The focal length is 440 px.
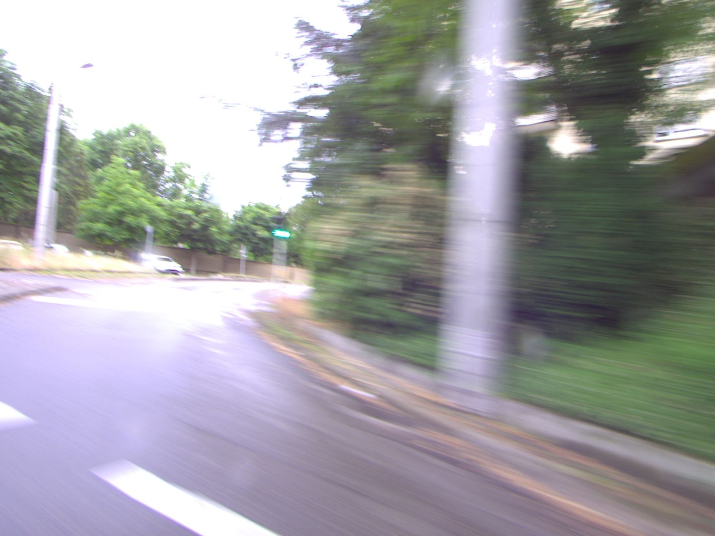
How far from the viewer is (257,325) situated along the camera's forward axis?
10651mm

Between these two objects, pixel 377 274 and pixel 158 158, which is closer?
pixel 377 274

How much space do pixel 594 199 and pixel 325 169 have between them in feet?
15.6

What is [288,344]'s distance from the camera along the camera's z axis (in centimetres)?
811

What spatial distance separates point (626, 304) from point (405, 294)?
2968 millimetres

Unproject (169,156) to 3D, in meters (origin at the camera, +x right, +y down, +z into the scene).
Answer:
(-26.98, -15.48, 65.84)

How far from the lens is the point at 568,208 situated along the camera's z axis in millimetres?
5078

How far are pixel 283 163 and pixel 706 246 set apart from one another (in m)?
7.36

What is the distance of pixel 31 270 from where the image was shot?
17.7m

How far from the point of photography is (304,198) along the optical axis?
31.8 ft

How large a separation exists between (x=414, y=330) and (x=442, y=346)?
66 centimetres

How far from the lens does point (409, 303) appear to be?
6.60m

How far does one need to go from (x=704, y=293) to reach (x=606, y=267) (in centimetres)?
214

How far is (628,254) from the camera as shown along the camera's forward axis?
194 inches

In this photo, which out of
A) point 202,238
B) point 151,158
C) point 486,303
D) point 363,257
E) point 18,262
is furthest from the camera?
point 151,158

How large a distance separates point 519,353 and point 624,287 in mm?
1479

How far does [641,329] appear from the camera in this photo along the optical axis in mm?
5019

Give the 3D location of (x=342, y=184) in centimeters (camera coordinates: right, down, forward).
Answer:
(-23, -130, 721)

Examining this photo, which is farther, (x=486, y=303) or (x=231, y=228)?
(x=231, y=228)

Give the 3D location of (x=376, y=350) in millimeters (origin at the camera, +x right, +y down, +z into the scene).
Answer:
(286, 1194, 6579)

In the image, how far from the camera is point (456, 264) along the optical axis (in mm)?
6123

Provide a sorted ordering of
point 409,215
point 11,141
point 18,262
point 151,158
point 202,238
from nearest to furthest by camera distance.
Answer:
point 409,215
point 18,262
point 11,141
point 202,238
point 151,158
